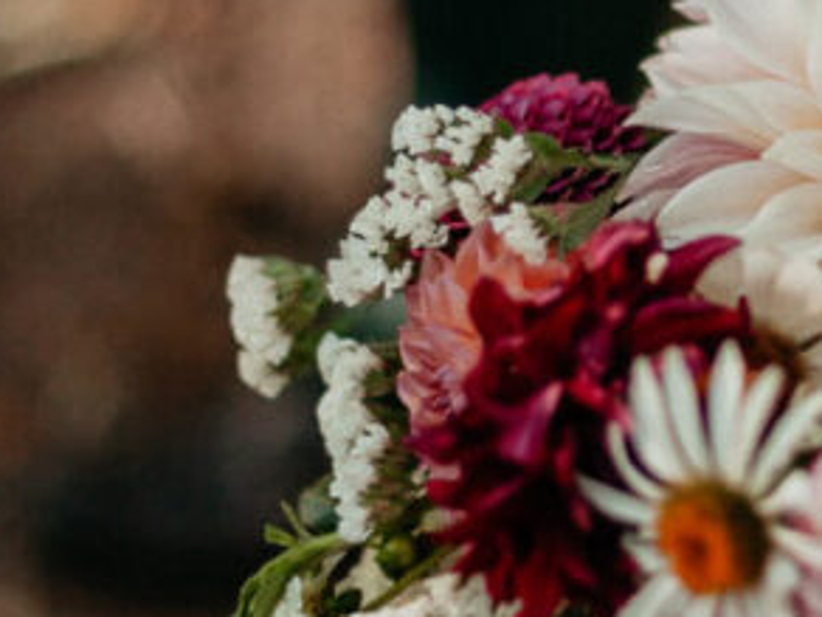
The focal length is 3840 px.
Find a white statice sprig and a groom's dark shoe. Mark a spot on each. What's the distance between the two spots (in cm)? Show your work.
White statice sprig: pixel (353, 432), depth ≈ 99.3 cm
Groom's dark shoe: pixel (175, 502), depth ≈ 195.1 cm
Difference in the image plane ≈ 21.6 cm
Depth difference = 195.1 - 99.3 = 95.8 cm
Distance = sqrt(difference in the image plane^2 + depth difference^2) = sqrt(21.6^2 + 95.8^2) = 98.2 cm
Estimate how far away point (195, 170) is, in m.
2.241
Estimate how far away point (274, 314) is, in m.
1.036
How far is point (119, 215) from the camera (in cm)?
220.9
